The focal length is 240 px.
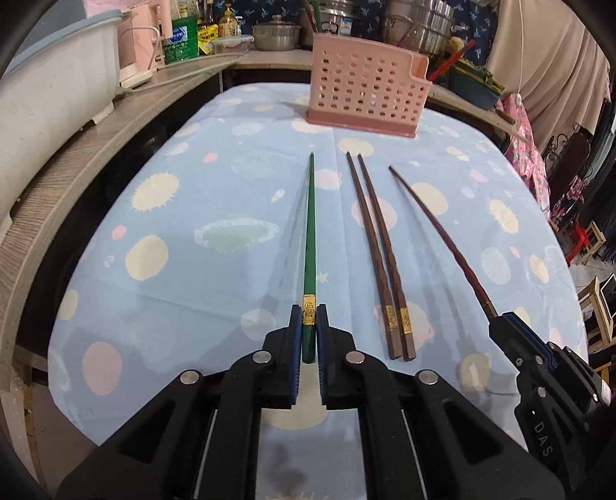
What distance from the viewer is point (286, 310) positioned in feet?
0.532

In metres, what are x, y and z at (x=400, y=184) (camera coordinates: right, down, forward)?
(0.108, -0.077, 0.255)

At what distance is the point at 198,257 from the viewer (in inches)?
7.10

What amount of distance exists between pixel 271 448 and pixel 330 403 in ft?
0.301

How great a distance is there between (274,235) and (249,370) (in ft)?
0.466

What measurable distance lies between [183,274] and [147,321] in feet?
0.161

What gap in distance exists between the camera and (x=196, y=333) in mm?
145

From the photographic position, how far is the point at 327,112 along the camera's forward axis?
1.022 feet

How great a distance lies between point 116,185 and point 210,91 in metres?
0.347

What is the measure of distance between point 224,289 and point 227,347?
4.5cm

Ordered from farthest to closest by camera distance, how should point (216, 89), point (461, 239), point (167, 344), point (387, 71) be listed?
point (216, 89), point (387, 71), point (461, 239), point (167, 344)

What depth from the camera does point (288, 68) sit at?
1.644ft

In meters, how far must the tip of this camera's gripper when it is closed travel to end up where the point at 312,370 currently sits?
0.045

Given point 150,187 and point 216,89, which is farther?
point 216,89

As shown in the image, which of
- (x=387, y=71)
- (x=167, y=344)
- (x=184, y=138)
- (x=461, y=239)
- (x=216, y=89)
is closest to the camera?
(x=167, y=344)

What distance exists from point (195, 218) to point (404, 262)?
193mm

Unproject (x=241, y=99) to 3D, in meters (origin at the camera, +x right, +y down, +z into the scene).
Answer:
(-0.133, -0.295, 0.383)

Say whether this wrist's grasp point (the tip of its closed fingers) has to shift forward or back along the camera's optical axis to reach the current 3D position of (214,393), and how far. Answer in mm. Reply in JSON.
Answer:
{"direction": "back", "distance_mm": 71}

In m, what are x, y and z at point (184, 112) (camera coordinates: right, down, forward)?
(-0.308, -0.339, 0.456)

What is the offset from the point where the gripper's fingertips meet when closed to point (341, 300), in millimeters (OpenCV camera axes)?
(24, 3, 40)

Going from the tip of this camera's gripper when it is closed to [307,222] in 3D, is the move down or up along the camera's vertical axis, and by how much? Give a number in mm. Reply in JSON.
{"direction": "up", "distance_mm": 56}

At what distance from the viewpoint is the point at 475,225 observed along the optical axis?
230 mm

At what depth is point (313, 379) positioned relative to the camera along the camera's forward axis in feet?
0.446

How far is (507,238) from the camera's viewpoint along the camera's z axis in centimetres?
22.5

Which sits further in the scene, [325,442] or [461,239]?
[461,239]

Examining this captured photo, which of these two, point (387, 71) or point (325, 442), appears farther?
point (387, 71)

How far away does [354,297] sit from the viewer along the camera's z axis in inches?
6.75
